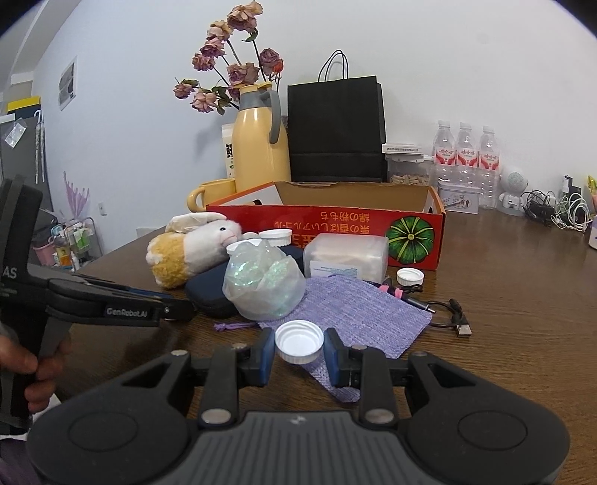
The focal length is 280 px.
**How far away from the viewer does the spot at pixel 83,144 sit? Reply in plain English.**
The spot at pixel 83,144 sits 125 centimeters from the camera.

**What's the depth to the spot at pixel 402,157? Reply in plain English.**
The spot at pixel 402,157 is at a depth of 56 centimeters.

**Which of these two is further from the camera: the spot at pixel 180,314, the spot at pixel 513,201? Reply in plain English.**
Comparing the spot at pixel 513,201 and the spot at pixel 180,314, the more distant object is the spot at pixel 513,201.

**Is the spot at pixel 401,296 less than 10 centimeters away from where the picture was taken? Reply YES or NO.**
NO.

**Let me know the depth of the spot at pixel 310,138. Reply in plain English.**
The spot at pixel 310,138 has a depth from the camera of 67 centimeters.

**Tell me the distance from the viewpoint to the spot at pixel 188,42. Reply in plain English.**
The z-distance from the camera to the spot at pixel 188,42 is 75 centimeters.

